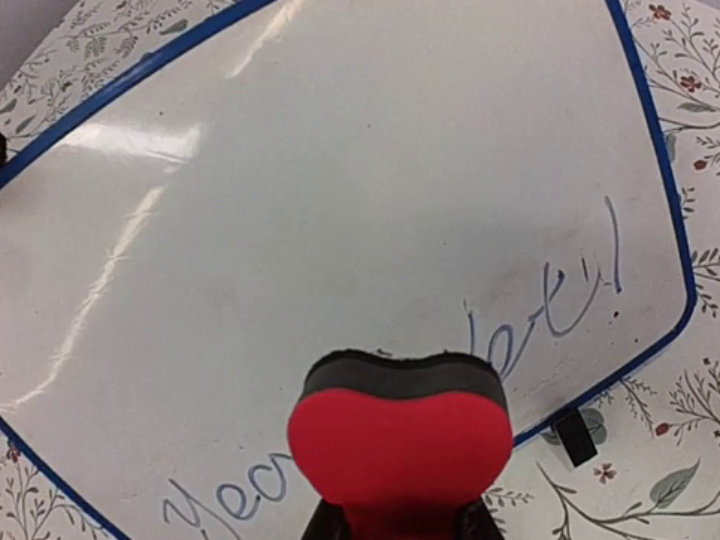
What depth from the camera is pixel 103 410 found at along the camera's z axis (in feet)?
0.590

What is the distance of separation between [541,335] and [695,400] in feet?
0.362

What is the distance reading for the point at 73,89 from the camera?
1.409 feet

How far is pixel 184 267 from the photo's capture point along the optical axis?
0.166 metres

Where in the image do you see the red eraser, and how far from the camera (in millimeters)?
(401, 437), 81 millimeters

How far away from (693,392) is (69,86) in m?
0.569

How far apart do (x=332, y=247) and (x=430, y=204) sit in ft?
0.120

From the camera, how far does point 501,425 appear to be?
0.079 meters

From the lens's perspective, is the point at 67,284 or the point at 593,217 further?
the point at 593,217

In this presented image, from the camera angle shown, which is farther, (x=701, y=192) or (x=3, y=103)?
(x=3, y=103)

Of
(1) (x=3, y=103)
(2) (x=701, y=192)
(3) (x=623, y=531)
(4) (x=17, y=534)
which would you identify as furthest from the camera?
(1) (x=3, y=103)

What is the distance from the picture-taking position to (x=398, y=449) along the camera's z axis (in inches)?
3.19

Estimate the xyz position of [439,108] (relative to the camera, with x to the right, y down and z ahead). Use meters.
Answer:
(0.026, -0.052, 0.159)

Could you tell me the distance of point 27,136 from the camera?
1.388 ft

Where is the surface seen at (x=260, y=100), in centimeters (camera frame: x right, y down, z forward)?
(-3.1, -5.2, 15.0)

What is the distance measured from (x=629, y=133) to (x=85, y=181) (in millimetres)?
197

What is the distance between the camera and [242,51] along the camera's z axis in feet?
0.469

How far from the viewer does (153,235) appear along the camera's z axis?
16.0 cm
